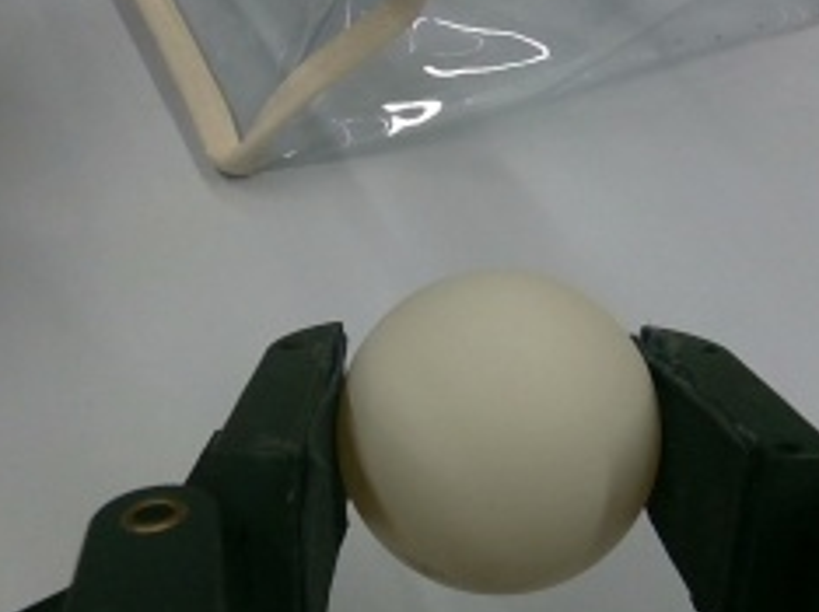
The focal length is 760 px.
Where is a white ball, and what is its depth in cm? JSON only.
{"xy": [498, 428], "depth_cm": 6.9}
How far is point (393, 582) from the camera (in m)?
0.154
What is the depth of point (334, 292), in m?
0.190
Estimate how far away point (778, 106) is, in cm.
23.9
